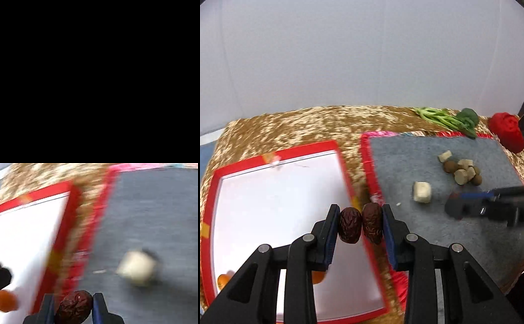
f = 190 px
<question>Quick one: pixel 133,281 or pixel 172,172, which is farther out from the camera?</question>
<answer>pixel 172,172</answer>
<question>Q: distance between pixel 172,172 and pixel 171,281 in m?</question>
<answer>0.129</answer>
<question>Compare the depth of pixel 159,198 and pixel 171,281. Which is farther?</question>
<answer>pixel 159,198</answer>
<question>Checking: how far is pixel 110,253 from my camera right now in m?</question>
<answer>0.206</answer>
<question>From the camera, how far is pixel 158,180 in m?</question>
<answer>0.213</answer>
